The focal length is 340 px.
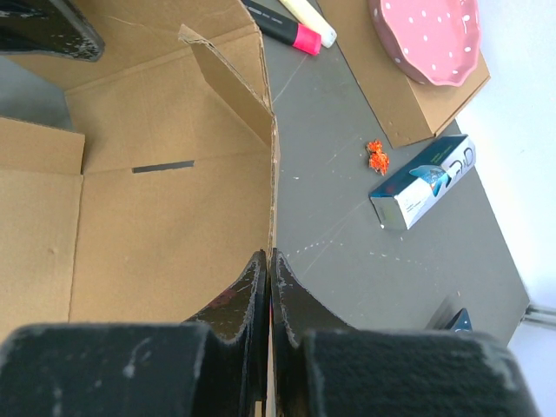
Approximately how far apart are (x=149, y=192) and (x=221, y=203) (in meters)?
0.059

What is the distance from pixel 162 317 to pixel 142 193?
0.082m

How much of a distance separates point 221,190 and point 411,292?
370 millimetres

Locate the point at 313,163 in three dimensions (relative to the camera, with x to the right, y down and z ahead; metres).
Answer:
(0.041, -0.055, 0.393)

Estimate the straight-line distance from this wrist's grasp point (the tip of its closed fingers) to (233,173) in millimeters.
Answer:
65

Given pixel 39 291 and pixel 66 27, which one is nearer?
pixel 66 27

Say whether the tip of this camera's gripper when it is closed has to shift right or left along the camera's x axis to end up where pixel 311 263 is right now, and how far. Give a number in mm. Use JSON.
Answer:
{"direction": "right", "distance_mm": 41}

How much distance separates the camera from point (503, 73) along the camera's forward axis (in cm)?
49.3

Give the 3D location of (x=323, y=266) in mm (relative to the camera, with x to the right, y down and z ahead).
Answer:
(53, 63, 392)

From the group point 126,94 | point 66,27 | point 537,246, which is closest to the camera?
point 66,27

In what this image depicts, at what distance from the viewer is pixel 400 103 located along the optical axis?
417mm

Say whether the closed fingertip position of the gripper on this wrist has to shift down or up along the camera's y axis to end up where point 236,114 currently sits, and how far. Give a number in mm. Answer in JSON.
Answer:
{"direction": "up", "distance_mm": 74}

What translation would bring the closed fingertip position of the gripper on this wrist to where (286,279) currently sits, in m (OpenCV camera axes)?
(0.006, 0.001, -0.041)

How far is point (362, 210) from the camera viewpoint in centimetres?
43.0

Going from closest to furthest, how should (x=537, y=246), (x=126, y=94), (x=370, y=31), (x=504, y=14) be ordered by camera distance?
1. (x=126, y=94)
2. (x=370, y=31)
3. (x=504, y=14)
4. (x=537, y=246)

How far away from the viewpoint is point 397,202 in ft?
1.336

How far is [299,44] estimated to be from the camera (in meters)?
0.378

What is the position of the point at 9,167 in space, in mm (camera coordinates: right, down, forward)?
(-178, -29, 223)

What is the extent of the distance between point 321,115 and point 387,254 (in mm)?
200

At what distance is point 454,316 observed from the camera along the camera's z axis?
19.19 inches

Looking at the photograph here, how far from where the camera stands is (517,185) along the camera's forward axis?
0.570m

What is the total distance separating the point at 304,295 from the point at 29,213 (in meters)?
0.229

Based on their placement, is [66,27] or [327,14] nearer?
[66,27]

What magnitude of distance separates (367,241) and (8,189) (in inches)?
14.24

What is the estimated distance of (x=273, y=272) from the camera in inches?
4.56

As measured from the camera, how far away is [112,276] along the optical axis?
0.766 feet

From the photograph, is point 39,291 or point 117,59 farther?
point 39,291
